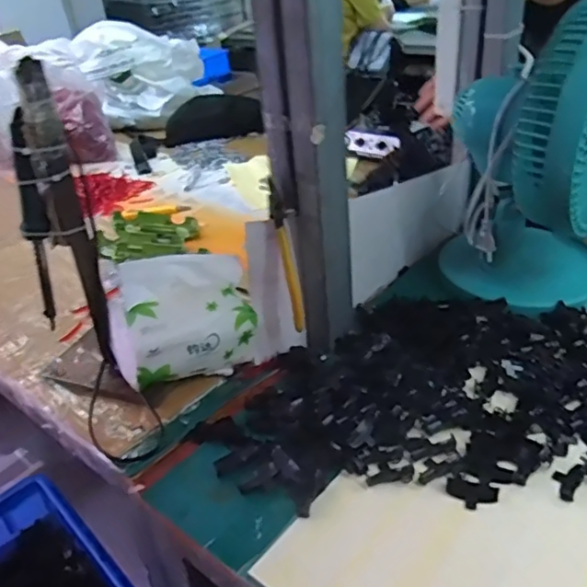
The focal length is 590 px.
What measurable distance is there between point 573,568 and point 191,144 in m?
1.18

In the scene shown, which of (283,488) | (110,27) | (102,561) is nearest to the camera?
(283,488)

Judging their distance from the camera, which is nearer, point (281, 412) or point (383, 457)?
point (383, 457)

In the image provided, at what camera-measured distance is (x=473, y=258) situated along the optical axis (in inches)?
29.38

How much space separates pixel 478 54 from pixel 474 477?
0.57m

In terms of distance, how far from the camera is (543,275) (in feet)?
2.31

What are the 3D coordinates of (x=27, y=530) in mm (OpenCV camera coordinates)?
(-420, 374, 939)

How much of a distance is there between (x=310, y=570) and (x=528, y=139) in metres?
0.43

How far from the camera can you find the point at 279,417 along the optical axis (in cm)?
56.7

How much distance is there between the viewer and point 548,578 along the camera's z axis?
0.42m

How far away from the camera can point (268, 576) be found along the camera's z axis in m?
0.43

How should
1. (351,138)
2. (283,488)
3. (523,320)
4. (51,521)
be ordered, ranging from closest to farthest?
(283,488), (523,320), (51,521), (351,138)

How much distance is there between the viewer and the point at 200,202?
1.07m

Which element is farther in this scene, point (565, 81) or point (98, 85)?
point (98, 85)

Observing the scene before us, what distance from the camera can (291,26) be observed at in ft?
1.62

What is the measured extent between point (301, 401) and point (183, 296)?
0.16 m

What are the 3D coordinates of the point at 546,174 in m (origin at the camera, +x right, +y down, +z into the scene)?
(0.241, -0.113, 0.566)

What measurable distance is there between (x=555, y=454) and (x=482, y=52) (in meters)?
0.54

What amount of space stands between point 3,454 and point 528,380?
6.790ft

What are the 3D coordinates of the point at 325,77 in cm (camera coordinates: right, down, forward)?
(2.7, -18.6, 51.3)

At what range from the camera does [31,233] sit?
1.860 feet

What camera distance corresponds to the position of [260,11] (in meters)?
0.52

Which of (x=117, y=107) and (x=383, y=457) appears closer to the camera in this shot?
(x=383, y=457)
